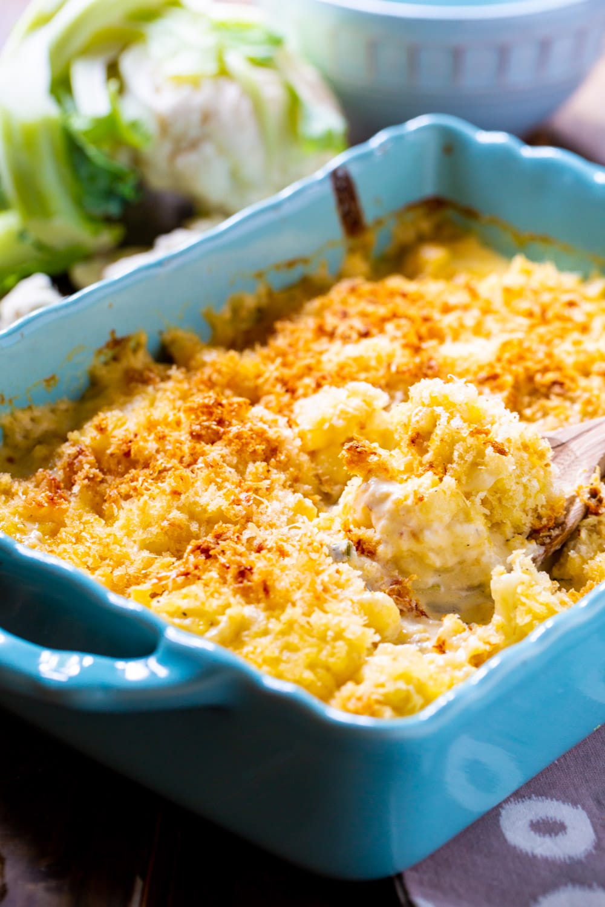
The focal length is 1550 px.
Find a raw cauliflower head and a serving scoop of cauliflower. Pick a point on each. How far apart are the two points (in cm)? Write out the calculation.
Raw cauliflower head: pixel (225, 110), depth ≈ 79.2 cm
Serving scoop of cauliflower: pixel (434, 486), depth ≈ 55.7 cm
Offset in the image plane ≈ 20.7 cm
Depth offset = 79.2 - 55.7 = 23.5 cm
Straight-line distance = √(offset in the image plane² + depth offset²) = √(20.7² + 23.5²) = 31.3 cm
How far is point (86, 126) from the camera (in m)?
0.765
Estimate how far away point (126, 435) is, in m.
0.605
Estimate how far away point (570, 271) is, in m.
0.718
